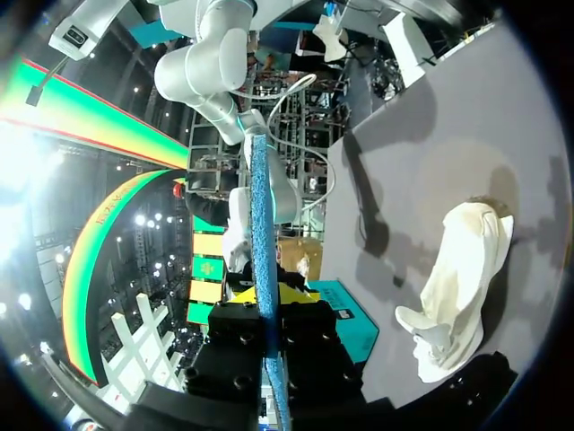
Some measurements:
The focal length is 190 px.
How far back from the lens is the spot at pixel <214, 219>? Answer: Close to 2.49 m.
Range to the insole at <261, 206>? Answer: 0.08 m, roughly.
What distance is the spot at pixel <294, 231> from the camera at? Answer: Estimated at 4.03 m.
How far away from the viewer does the spot at pixel <308, 101> sit? Answer: Roughly 2.60 m from the viewpoint.
